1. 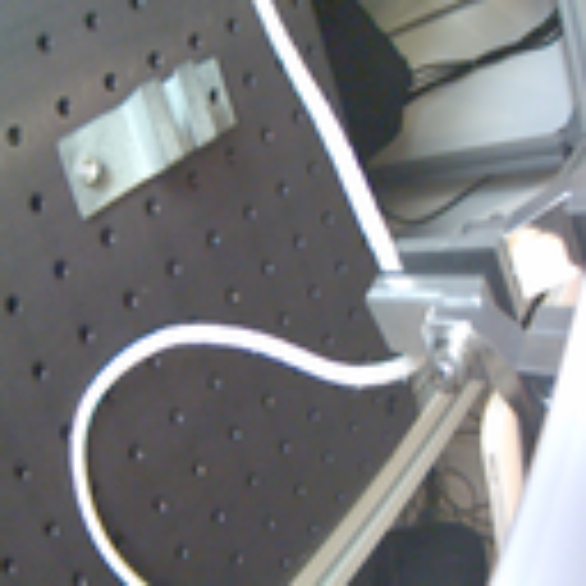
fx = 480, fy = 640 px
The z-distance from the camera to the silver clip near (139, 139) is 215 millimetres.
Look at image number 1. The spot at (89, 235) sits 208 millimetres from the camera.
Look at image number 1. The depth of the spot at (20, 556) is 189 millimetres.
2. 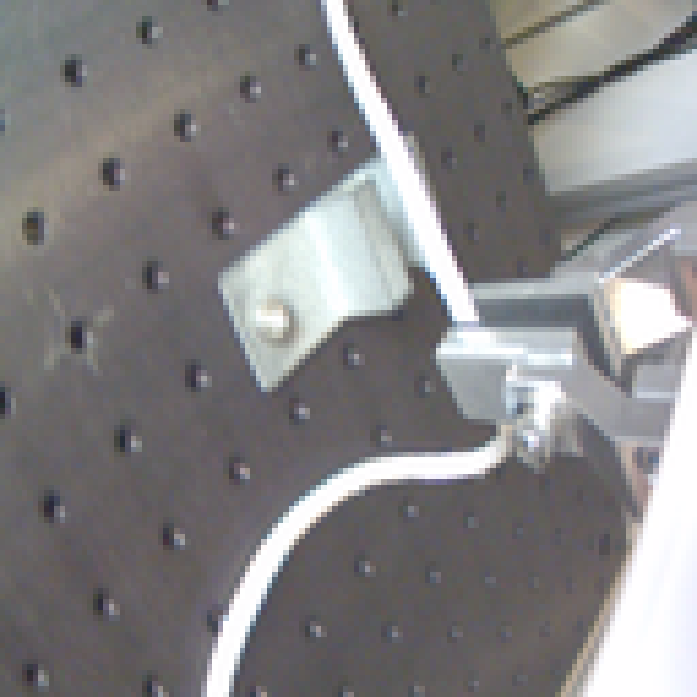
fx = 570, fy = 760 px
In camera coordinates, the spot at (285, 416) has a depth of 182 millimetres.
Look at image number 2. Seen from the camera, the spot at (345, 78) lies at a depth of 198 millimetres.
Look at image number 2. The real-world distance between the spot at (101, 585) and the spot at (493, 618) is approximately 170 millimetres.
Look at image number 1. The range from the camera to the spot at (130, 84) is 217 millimetres.
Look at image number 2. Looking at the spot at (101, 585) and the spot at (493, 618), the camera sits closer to the spot at (101, 585).
